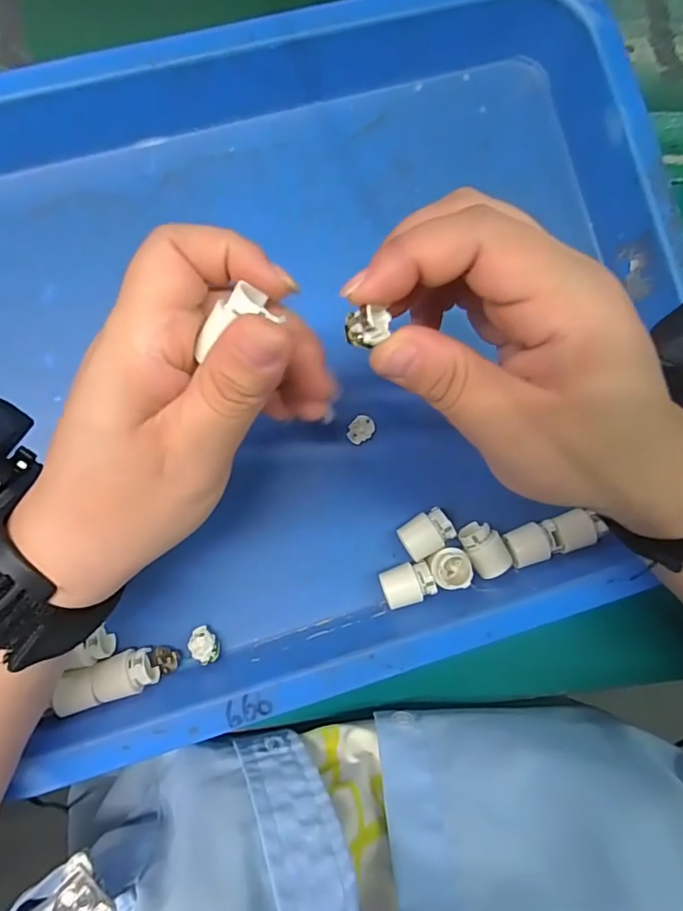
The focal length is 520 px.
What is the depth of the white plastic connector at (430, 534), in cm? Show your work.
Edge pixels: (405, 549), (450, 520)
Actual size ≈ 2.9 cm
Size in the image = √((450 − 405)² + (549 − 520)²) = 54 px
Depth = focal length × actual size / size in the image = 520 × 2.9 / 54 = 27.9 cm
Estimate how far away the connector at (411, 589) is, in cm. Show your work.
Edge pixels: (383, 595), (432, 576)
Actual size ≈ 2.9 cm
Size in the image = √((432 − 383)² + (595 − 576)²) = 53 px
Depth = focal length × actual size / size in the image = 520 × 2.9 / 53 = 28.5 cm
